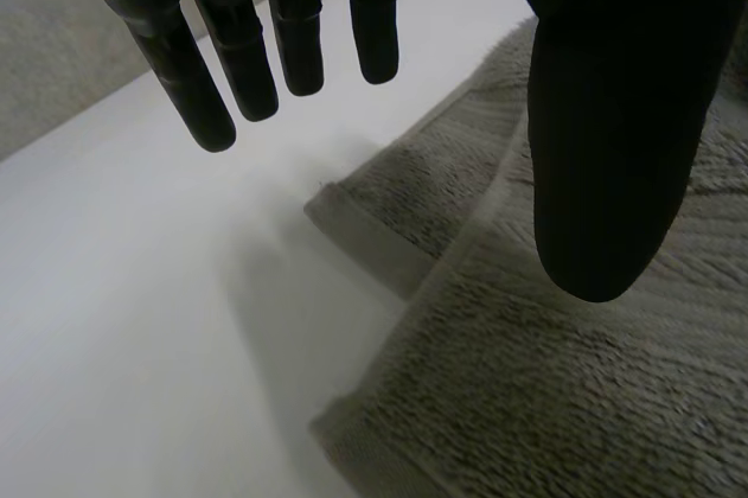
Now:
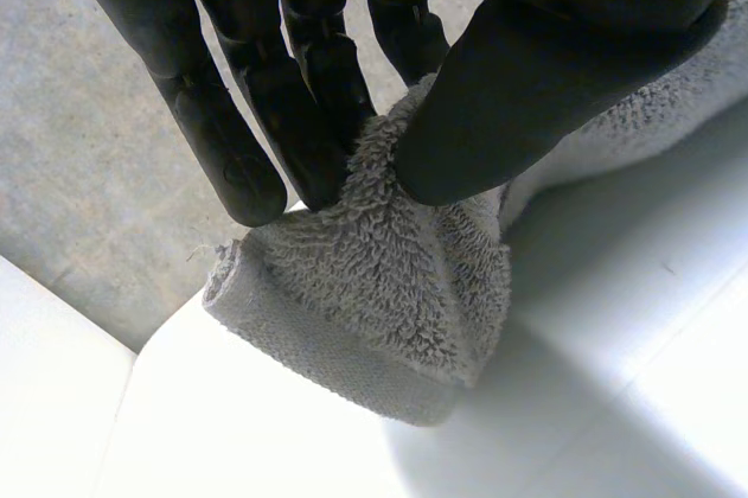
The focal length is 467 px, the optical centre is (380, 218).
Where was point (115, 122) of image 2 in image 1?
out of view
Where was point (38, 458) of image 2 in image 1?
out of view
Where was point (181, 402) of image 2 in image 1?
out of view
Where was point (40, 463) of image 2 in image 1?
out of view
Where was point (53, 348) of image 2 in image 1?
out of view
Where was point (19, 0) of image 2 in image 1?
out of view
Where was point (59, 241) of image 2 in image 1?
out of view
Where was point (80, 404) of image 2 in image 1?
out of view
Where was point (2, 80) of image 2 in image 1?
out of view
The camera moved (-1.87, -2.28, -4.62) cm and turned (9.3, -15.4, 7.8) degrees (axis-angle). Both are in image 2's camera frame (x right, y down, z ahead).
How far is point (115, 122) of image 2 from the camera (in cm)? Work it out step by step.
Same point in image 1: out of view, so can't triangulate
Estimated depth ≈ 57.6 cm
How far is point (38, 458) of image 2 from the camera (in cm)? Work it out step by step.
Same point in image 1: out of view, so can't triangulate
Estimated depth ≈ 39.8 cm
